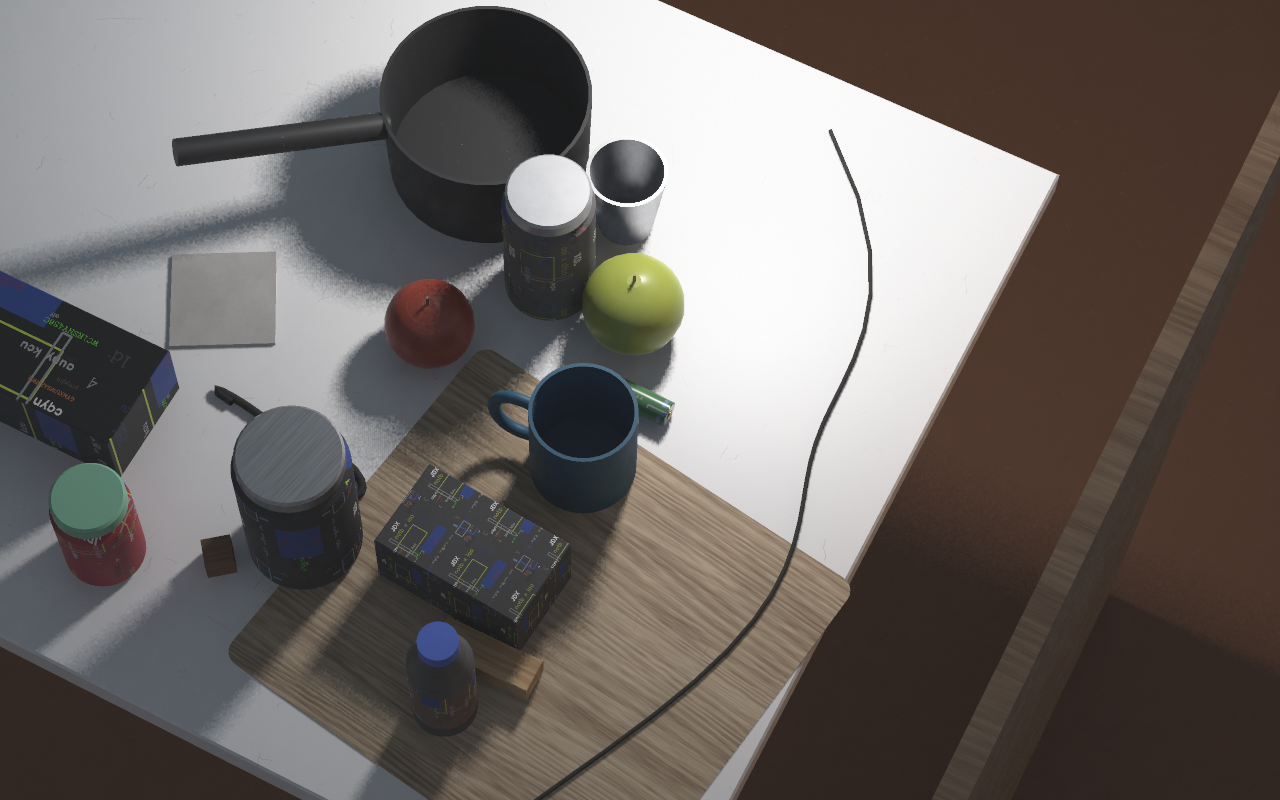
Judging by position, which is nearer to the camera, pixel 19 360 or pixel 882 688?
pixel 19 360

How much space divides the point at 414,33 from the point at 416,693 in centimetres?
56.0

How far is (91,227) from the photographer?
7.795 ft

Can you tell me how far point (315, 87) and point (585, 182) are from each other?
1.065 ft

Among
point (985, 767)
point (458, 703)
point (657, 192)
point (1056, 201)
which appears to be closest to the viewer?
point (985, 767)

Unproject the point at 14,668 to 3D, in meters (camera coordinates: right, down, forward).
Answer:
(-0.637, 0.273, 2.972)

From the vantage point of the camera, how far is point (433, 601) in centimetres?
222.1

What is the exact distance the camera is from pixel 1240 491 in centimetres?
308.9

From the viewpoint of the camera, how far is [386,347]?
91.78 inches

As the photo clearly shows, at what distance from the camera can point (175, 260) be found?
2.360 meters

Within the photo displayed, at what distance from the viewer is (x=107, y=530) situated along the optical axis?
215.2 cm

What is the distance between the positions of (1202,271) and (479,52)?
2.293ft

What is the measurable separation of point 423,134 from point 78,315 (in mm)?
336

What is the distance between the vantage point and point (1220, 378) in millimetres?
3150

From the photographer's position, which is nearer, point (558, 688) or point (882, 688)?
point (558, 688)

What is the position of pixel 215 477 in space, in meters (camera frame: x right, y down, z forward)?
(-0.331, 0.060, 2.276)

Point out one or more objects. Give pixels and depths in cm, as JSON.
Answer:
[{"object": "block", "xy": [218, 556], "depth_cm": 222.1}, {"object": "box", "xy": [473, 558], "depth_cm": 218.0}]

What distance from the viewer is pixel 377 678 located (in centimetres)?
220.2
